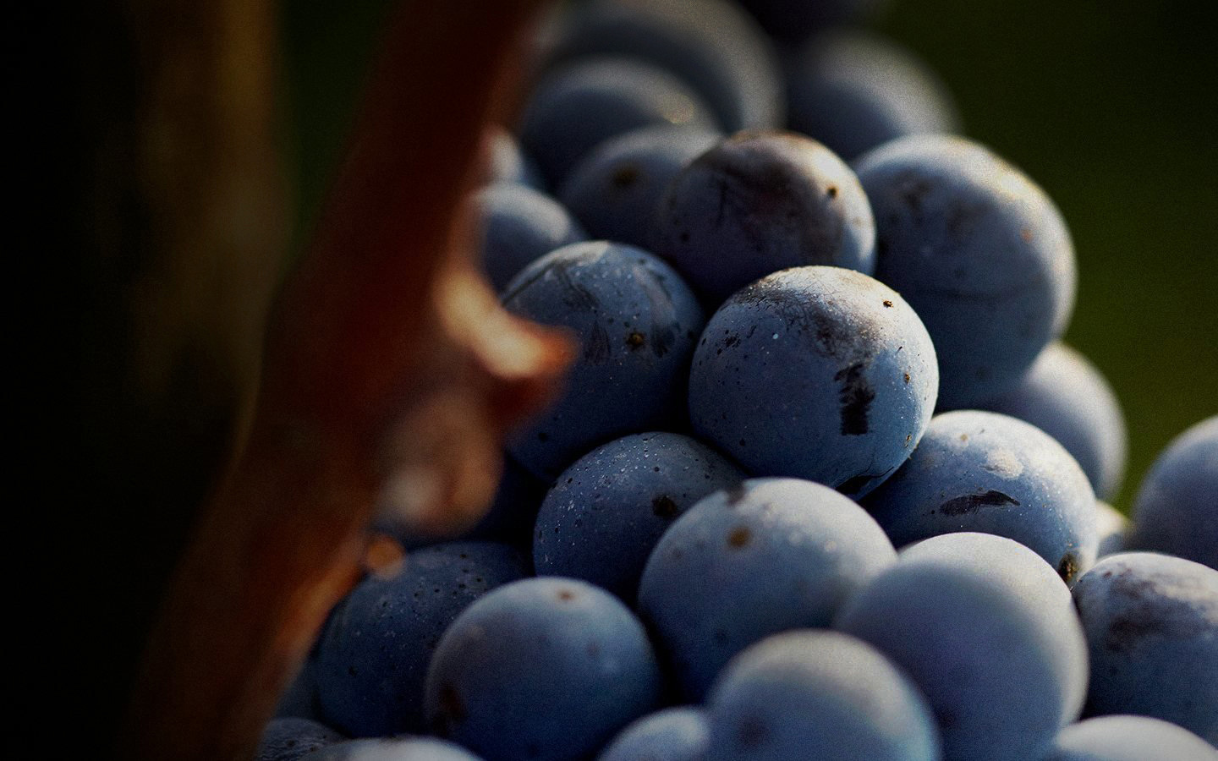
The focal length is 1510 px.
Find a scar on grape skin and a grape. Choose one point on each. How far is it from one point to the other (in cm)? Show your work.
Scar on grape skin: pixel (974, 503), depth ≈ 8.0 cm
Grape: pixel (969, 257), depth ≈ 8.8 cm
Difference in the image plane ≈ 1.4 cm
Depth difference = 8.8 − 8.0 = 0.8 cm
Total distance = √(difference in the image plane² + depth difference²) = √(1.4² + 0.8²) = 1.6 cm
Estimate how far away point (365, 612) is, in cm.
8.2
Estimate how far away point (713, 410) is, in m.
0.080
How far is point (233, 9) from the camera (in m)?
0.108
